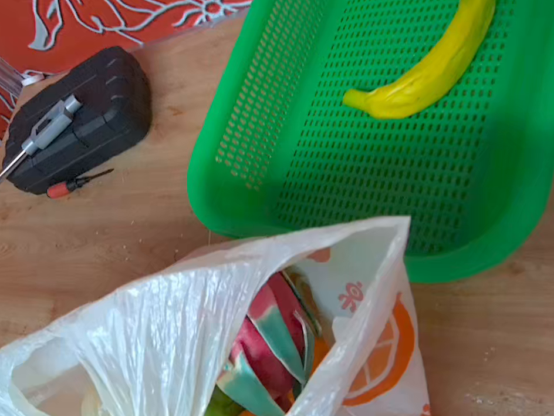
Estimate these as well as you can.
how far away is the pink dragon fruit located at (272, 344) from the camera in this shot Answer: About 24.7 centimetres.
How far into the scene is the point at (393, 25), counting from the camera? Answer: About 45.1 centimetres.
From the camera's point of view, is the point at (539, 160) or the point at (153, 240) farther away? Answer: The point at (153, 240).
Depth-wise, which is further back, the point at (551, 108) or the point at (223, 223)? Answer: The point at (223, 223).
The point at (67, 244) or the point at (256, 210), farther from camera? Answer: The point at (67, 244).
